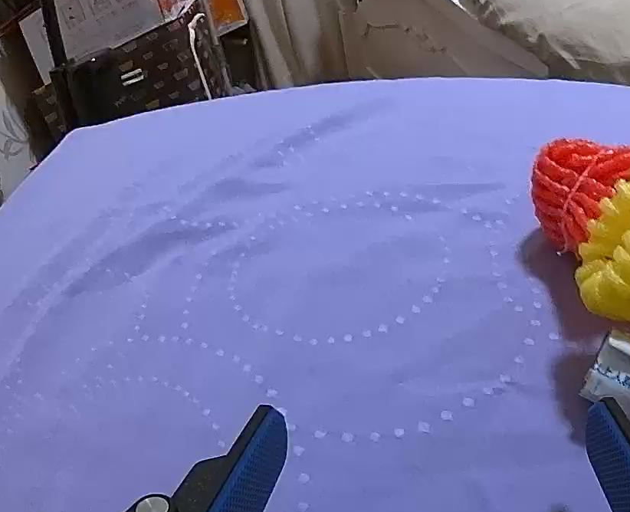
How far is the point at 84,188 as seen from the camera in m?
0.36

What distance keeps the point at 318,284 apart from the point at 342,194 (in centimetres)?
6.7

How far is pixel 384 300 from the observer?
19.0cm

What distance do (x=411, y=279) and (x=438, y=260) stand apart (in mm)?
15

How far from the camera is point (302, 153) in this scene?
30.0 centimetres

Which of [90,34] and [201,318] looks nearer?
[201,318]

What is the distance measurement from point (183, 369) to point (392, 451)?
0.313 feet

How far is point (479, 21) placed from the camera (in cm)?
58.3

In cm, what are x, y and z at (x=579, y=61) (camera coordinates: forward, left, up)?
(39.6, -25.6, 20.7)

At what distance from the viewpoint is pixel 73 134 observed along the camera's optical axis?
19.60 inches

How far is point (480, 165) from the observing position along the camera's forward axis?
0.809 ft

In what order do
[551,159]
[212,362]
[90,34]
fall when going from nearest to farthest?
[551,159] → [212,362] → [90,34]

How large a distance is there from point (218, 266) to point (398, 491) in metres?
0.14

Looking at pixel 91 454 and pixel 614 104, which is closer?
pixel 91 454

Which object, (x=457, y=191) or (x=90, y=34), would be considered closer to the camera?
(x=457, y=191)

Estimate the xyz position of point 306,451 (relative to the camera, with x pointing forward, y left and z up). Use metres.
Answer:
(0.149, 0.005, -0.065)

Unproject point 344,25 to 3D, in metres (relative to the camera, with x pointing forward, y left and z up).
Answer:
(1.639, -0.069, 0.873)

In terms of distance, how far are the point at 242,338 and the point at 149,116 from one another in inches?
13.59

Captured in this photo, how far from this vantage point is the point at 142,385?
190 mm

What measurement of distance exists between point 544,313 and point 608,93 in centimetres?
22.8

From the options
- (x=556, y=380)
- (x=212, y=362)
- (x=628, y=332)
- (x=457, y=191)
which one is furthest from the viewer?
(x=457, y=191)

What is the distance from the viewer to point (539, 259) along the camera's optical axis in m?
0.18

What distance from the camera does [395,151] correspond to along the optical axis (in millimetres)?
276
